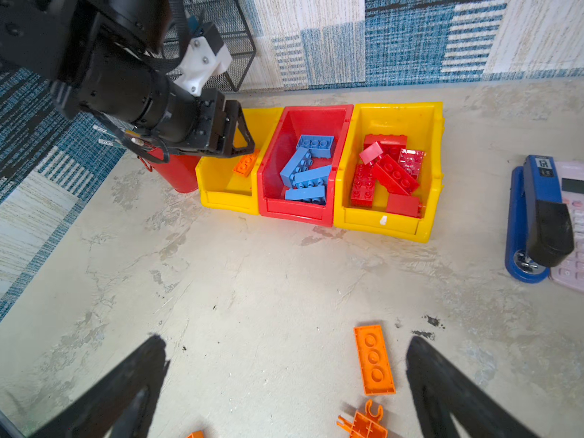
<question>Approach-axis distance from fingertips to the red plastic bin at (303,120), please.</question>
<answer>Around 39.2 cm</answer>
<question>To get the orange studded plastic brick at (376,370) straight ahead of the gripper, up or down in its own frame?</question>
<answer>Down</answer>
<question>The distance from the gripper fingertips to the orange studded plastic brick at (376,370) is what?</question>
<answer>Around 23.0 cm</answer>
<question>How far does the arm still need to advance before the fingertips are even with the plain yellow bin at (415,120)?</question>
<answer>Around 32.0 cm</answer>
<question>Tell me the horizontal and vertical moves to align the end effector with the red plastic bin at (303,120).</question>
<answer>3.5 cm right, then 3.2 cm up</answer>
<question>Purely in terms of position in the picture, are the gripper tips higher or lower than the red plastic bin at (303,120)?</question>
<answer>Lower</answer>
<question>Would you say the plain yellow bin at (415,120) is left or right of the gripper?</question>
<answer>Right</answer>
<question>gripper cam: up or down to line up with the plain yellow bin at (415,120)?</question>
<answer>Up</answer>
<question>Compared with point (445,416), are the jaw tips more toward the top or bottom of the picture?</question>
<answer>Top</answer>
